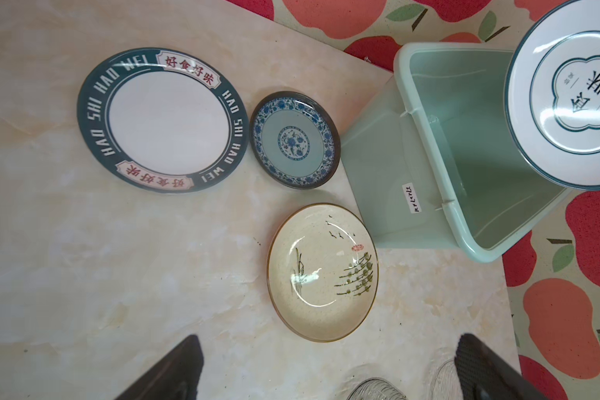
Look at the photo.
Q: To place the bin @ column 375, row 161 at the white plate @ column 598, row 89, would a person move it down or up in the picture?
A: up
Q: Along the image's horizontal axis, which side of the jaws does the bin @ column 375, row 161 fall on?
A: right
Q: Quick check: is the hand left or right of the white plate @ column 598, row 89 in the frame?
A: left
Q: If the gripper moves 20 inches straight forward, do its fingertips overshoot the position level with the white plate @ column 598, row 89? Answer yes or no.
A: yes
